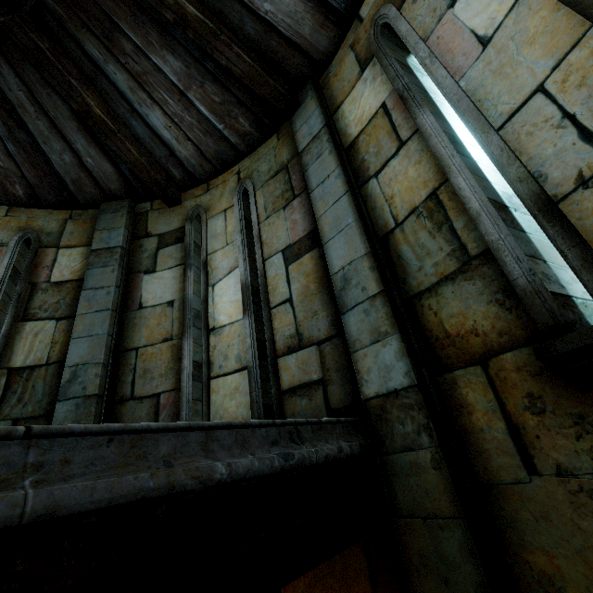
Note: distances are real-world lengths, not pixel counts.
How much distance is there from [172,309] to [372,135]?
10.5 ft

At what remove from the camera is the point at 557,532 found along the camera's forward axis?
1.42 m

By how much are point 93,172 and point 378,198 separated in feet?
14.4

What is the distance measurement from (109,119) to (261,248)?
249cm

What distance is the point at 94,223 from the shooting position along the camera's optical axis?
4.95 metres

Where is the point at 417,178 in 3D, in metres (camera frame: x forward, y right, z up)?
(2.39, 0.98, 0.95)

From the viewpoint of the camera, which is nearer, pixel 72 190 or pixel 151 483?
pixel 151 483

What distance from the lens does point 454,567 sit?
1605 mm

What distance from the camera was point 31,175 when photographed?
4.42 m

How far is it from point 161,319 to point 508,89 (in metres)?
4.13

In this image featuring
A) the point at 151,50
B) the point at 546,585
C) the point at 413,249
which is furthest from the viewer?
the point at 151,50

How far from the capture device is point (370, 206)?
9.12 ft

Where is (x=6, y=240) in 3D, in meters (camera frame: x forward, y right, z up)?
(4.52, -4.42, 0.85)

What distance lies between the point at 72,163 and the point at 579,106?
561cm

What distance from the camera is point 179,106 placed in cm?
392

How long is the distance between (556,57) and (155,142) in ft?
14.7

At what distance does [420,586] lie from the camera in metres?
1.71

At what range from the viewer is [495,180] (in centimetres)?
221

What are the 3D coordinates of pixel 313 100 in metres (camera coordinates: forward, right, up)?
(3.69, 0.21, 2.44)

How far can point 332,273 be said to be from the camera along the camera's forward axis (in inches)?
110

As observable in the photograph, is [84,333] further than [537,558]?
Yes

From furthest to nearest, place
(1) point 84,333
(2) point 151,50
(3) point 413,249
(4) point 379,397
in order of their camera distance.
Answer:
(1) point 84,333 → (2) point 151,50 → (3) point 413,249 → (4) point 379,397

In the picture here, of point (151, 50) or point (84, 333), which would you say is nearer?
point (151, 50)
